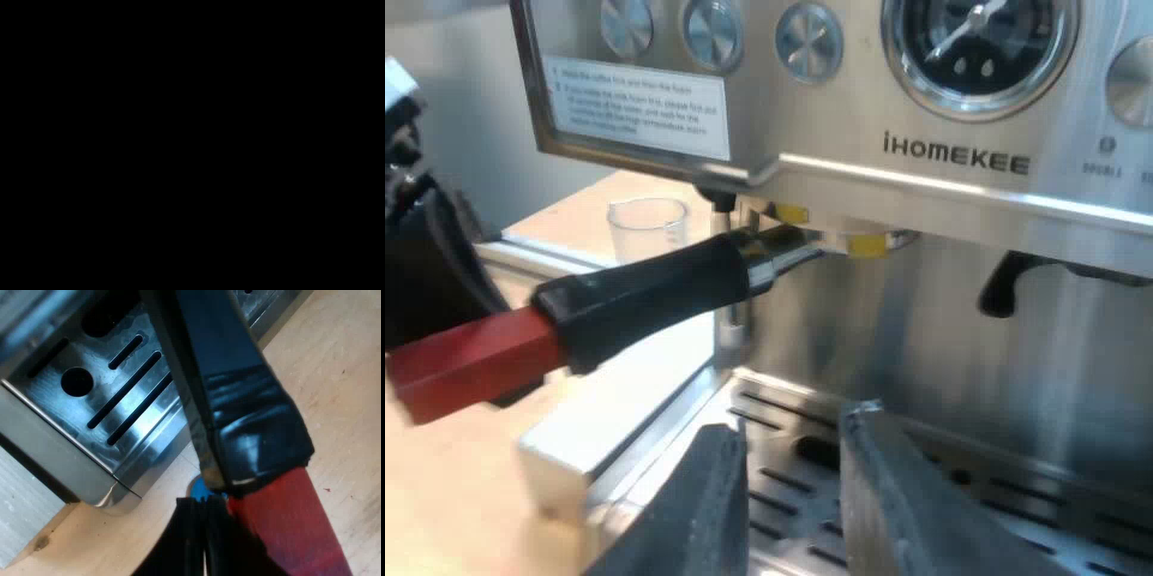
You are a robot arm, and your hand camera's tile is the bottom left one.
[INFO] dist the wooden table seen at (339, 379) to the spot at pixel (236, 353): 23.9 cm
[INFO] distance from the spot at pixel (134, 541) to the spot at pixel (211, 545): 18.9 cm
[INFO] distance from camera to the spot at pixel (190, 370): 10.6 cm
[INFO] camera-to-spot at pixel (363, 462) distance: 30.9 cm
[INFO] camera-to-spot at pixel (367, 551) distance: 29.8 cm
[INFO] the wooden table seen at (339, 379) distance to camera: 31.6 cm
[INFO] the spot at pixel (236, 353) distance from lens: 10.8 cm
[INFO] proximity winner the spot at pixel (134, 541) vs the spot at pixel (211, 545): The spot at pixel (211, 545)
